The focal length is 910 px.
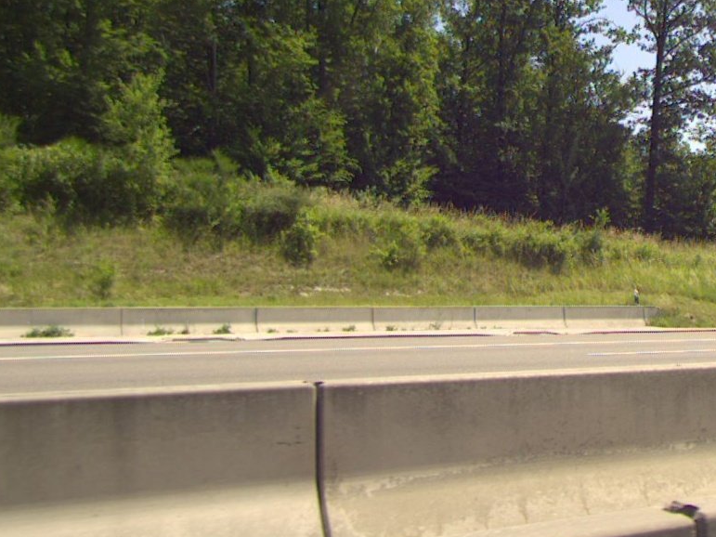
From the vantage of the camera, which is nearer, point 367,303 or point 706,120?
point 367,303

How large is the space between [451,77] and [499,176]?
808 centimetres

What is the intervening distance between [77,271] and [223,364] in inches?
586

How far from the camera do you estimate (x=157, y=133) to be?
106 feet

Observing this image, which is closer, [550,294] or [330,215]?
[550,294]

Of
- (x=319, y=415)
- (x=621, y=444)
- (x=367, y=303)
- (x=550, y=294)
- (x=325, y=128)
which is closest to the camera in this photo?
(x=319, y=415)

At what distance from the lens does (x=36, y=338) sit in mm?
23226

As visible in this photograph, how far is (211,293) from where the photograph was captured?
28.6m

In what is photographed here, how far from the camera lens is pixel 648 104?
52.5m

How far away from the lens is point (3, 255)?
28733mm

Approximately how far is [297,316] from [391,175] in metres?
20.3

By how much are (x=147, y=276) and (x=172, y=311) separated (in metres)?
3.61

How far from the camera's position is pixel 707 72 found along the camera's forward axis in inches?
2056

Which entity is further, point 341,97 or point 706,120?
point 706,120

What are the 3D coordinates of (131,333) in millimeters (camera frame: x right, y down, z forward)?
(-5456, 1537, 24351)

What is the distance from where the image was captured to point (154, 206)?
32.4 metres

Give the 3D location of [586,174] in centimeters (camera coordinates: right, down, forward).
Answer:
(1273, -509, 4979)

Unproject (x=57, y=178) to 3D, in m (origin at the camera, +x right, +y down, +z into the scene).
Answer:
(-9.34, -2.76, 31.69)

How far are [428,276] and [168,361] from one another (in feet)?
57.8

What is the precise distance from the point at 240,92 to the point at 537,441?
140 ft

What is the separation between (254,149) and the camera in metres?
43.8

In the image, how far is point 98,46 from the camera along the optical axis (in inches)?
1711

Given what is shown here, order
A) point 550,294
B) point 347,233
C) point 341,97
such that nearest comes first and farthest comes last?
1. point 550,294
2. point 347,233
3. point 341,97
